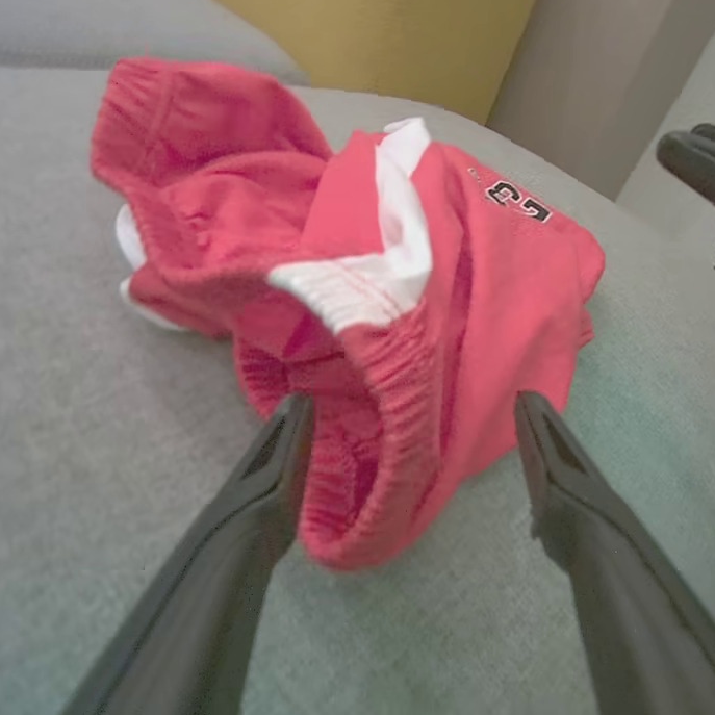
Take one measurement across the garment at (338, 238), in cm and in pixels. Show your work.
True size ≈ 15.4 cm
Endpoints: (212, 64), (497, 458)
Size in the image = √((497 − 212)² + (458 − 64)²) = 486 px
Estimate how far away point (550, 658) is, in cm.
14.9
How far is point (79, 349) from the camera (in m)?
0.148
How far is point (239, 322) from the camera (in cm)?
13.1
